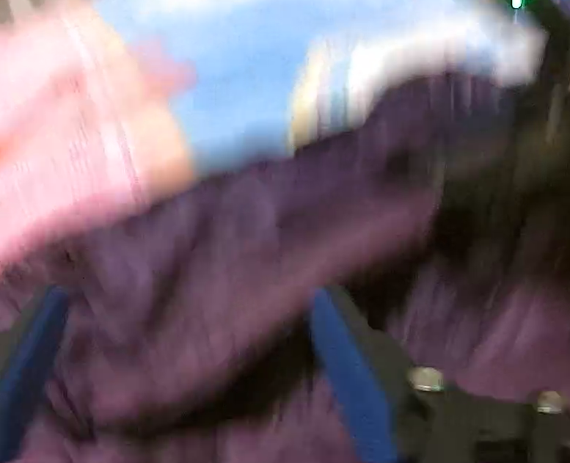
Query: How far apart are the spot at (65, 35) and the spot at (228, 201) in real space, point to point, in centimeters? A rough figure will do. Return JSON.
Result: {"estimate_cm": 67}
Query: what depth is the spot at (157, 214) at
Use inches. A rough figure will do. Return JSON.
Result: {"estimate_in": 10}
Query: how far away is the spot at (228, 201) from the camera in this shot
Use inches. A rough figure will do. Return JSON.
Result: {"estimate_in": 10}
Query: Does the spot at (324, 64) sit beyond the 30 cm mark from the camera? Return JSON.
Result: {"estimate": true}
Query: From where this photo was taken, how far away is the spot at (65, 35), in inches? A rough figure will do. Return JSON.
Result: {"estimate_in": 28}
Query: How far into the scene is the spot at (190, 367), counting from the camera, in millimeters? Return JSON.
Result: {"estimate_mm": 197}
